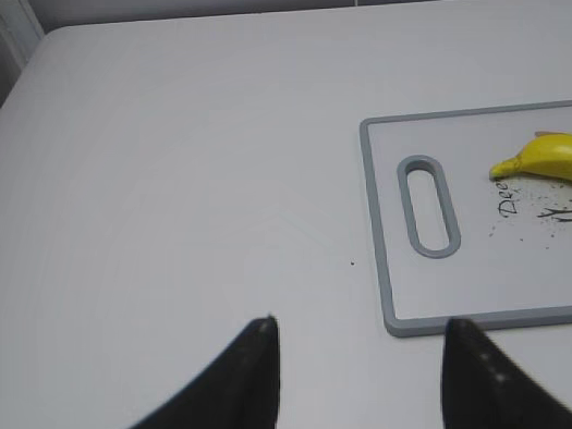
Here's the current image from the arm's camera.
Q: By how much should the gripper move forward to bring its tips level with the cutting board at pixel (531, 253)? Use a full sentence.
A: Looking down the gripper's axis, the fingertips are behind the cutting board at pixel (531, 253) by 26.7 cm.
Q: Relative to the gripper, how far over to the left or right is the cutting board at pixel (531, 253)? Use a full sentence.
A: The sideways correction needed to align the end effector with the cutting board at pixel (531, 253) is 13.1 cm right.
